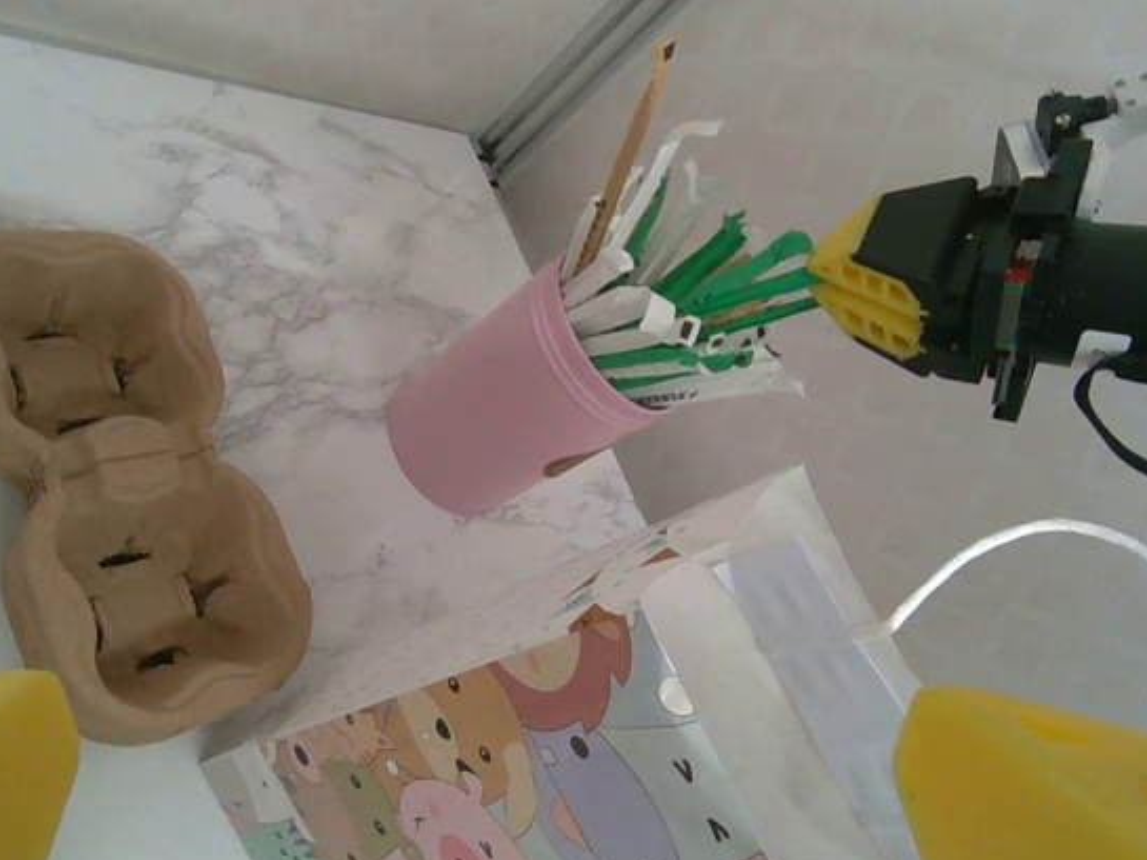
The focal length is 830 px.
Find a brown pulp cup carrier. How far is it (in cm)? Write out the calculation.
Location: (152, 585)
Edge pixels: (14, 232), (204, 722)
Size in the image = √((204 - 14)² + (722 - 232)²) = 526 px
Real size ≈ 21.2 cm
Distance = focal length × real size / size in the image = 830 × 21.2 / 526 = 33.5 cm
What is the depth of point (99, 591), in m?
0.339
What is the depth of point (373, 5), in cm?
58.5
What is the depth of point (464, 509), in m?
0.538
